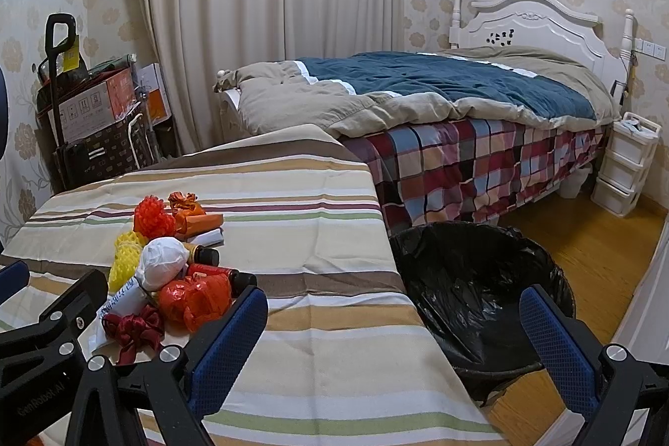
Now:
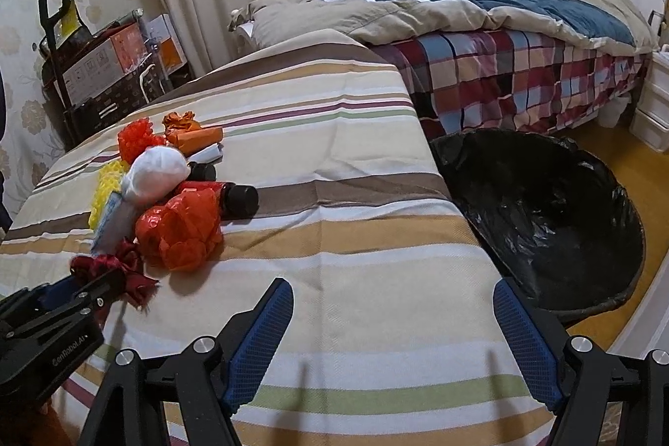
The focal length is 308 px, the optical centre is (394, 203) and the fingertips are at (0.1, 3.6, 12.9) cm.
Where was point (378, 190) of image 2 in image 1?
[351, 284]
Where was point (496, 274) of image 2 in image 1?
[436, 346]
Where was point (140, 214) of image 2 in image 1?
[162, 287]
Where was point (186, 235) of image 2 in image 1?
[209, 310]
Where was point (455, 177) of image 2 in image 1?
[414, 264]
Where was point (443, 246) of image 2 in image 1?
[398, 327]
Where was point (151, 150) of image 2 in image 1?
[171, 235]
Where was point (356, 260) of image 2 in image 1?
[336, 335]
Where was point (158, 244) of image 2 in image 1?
[183, 314]
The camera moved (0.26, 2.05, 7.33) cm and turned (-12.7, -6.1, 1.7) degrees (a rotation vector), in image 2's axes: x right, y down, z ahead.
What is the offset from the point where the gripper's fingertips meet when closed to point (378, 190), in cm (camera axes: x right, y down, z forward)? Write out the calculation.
In image 1: (351, 284)
Lens distortion: too large to triangulate
Estimated depth ≈ 19.7 cm
Right of the camera = (x - centre x) * depth / focal length = (378 - 394) * 19.7 / 308 = -1.0 cm
Down from the camera = (y - centre y) * depth / focal length = (190 - 203) * 19.7 / 308 = -0.8 cm
Offset = (right, down, depth) - fingertips = (-1.0, -0.8, 19.7) - (0.1, 3.6, 12.9) = (-1.1, -4.4, 6.8) cm
Between the fingers? no
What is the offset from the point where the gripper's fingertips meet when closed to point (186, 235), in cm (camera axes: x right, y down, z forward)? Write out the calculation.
In image 1: (209, 310)
Lens distortion: significant, but it mostly cancels in the depth
Without the rotation = (209, 310) rotated by (12.7, 6.1, -1.7) degrees = (261, 239)
Parallax in x = 261 - 186 = 75 px
Pixels from centre = 261 - 394 = -133 px
Depth = (focal length * move right - pixels from centre * move ahead) / parallax = (308 * 0.26 - (-133) * 7.33) / 75 = (80.08 - (-974.89)) / 75 = 1054.97 / 75 = 14.1 cm
Right of the camera ≈ -11.5 cm
Down from the camera ≈ 1.8 cm
Offset = (right, down, depth) - fingertips = (-11.5, 1.8, 14.1) - (0.1, 3.6, 12.9) = (-11.6, -1.8, 1.2) cm
Between the fingers? no
